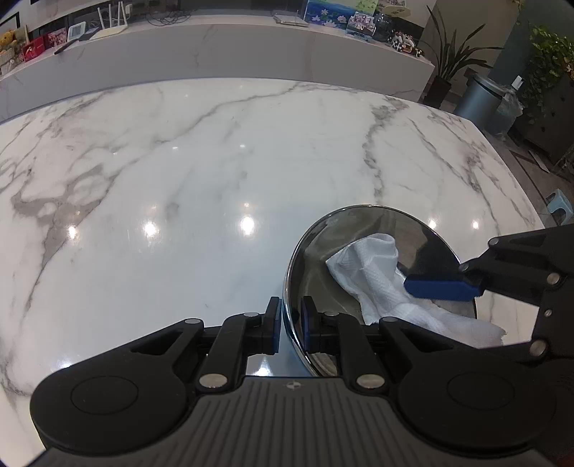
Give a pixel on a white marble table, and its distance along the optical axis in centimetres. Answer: (178, 179), 24.4cm
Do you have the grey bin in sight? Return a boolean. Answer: True
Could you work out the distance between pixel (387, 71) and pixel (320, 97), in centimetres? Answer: 118.4cm.
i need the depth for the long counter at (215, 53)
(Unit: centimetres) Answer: 101.9cm.
